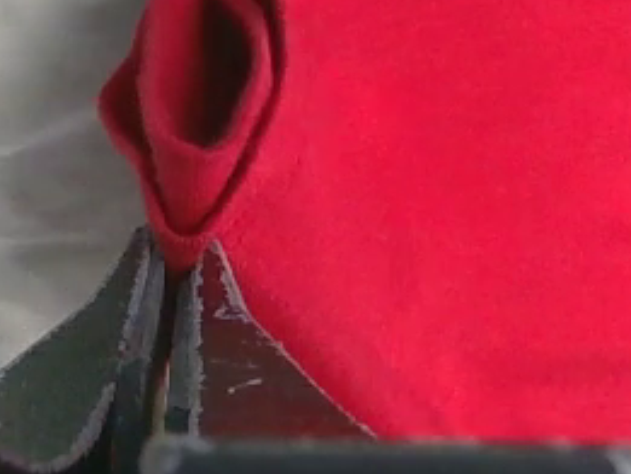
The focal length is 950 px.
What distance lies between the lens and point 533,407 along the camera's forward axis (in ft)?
1.17

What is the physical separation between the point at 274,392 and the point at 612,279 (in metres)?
0.30

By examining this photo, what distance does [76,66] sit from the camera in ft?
0.70

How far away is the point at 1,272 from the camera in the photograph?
0.718 feet

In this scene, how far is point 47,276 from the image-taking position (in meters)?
0.23

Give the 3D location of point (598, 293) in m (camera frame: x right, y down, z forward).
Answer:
(0.101, 0.020, 0.358)

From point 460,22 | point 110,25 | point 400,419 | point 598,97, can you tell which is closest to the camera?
point 110,25

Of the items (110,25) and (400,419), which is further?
(400,419)

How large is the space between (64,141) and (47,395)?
0.473 ft

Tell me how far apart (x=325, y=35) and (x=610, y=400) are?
0.673ft

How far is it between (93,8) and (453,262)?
148 millimetres

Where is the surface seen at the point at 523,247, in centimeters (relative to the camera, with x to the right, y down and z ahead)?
(6.9, 0.3, 32.7)

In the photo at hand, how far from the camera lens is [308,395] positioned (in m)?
0.09

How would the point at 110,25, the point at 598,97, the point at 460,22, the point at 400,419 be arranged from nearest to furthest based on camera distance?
the point at 110,25
the point at 460,22
the point at 400,419
the point at 598,97

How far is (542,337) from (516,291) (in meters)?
0.03

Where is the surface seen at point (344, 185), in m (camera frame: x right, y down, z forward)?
(0.008, -0.015, 0.267)

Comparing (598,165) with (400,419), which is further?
(598,165)

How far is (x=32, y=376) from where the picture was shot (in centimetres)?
8.7

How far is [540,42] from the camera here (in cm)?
30.3

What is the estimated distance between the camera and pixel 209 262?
12.9 centimetres

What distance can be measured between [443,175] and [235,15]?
0.10m

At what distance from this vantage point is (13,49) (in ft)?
0.67
